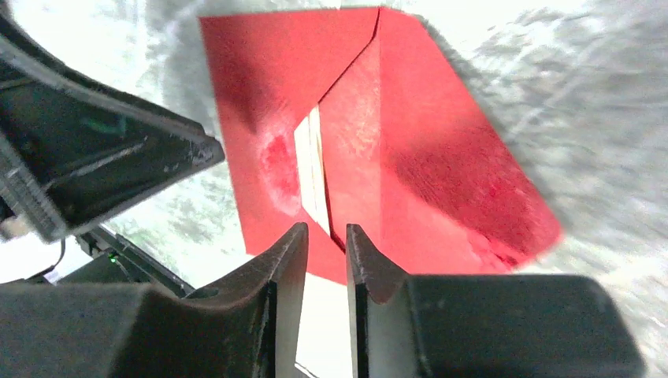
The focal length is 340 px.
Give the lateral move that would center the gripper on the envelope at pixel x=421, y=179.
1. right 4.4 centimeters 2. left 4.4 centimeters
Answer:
1.
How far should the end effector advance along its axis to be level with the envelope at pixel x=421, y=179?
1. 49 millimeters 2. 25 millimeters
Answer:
2.
